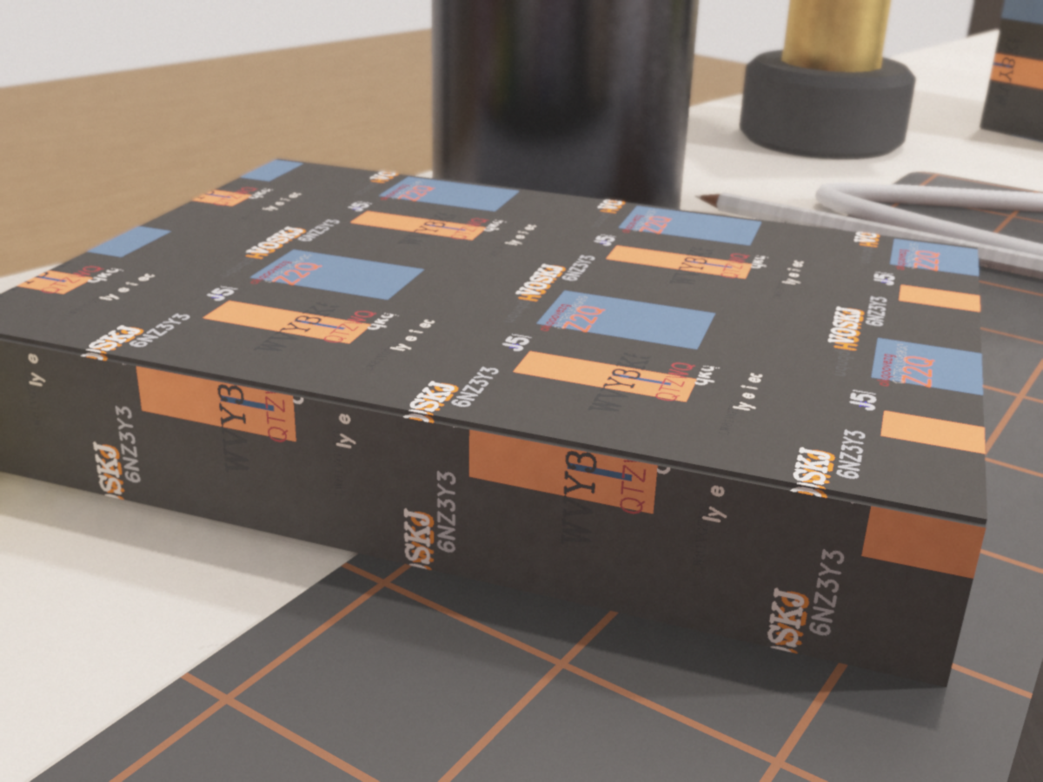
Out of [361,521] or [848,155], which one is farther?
[848,155]

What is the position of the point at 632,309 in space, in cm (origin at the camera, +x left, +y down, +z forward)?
(-2.4, -1.8, 25.3)

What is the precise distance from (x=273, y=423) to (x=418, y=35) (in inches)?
230.99

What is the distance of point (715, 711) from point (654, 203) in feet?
0.718

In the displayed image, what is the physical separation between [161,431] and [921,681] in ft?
0.483

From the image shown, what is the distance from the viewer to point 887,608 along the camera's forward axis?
0.192m

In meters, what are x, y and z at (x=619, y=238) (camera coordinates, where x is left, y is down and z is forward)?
(-0.025, -0.039, 0.295)

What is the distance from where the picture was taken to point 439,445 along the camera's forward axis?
207 millimetres

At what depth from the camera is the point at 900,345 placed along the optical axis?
24.0cm

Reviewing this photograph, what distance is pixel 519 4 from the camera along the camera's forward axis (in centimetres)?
33.8

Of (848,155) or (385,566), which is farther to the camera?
(848,155)

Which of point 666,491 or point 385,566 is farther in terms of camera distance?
point 385,566

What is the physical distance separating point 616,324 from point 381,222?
8.5cm

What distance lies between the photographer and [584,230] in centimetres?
30.0

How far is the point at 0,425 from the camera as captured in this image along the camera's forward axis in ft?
0.793

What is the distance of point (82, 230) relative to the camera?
3035 millimetres

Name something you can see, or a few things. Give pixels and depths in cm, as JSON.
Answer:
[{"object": "mug", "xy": [564, 96], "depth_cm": 34.7}]

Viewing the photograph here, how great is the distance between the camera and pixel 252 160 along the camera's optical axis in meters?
3.678
